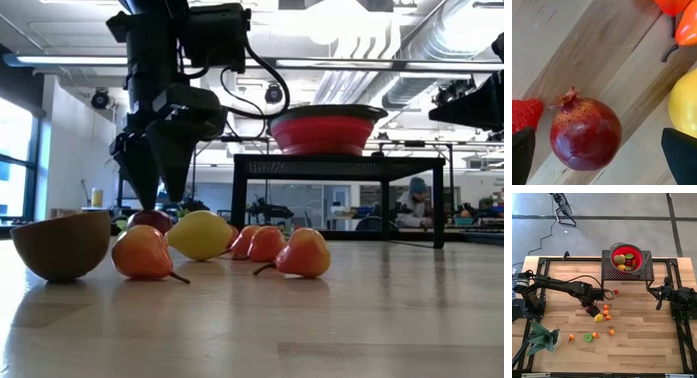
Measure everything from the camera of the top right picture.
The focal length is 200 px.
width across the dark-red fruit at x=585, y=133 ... 4 cm.
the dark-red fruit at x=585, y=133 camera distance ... 12 cm.
